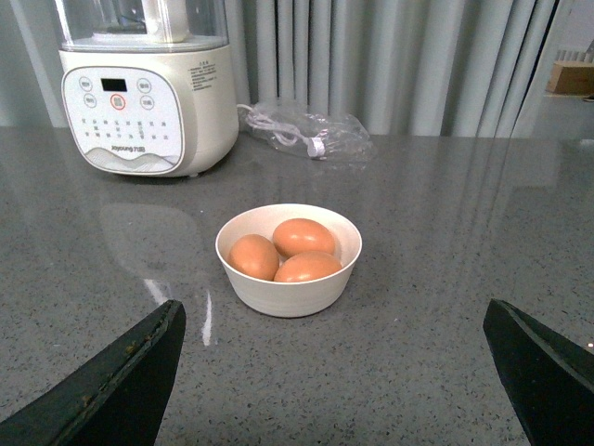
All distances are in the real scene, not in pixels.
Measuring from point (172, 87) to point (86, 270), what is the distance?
0.22 meters

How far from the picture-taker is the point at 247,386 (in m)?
0.24

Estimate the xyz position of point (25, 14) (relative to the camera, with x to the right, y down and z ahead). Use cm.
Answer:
(-47.2, -37.0, 63.6)

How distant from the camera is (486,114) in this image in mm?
694

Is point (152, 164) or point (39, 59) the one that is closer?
point (152, 164)

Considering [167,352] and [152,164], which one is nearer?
[167,352]

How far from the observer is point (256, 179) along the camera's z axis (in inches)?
20.64

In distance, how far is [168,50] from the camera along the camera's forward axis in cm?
42.0

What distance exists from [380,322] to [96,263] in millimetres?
267

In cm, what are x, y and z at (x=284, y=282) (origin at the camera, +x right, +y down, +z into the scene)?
(-1.0, 4.0, 27.3)

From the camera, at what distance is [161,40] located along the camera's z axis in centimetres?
42.8

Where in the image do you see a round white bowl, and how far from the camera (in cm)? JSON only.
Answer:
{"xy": [289, 291], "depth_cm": 26.2}

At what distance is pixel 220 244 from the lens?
29.9 cm

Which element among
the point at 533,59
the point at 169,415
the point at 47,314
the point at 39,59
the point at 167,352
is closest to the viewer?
the point at 167,352

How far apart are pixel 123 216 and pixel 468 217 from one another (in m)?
0.40

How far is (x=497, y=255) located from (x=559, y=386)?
1.060ft

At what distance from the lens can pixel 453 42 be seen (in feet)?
2.05

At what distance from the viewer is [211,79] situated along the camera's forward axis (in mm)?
466
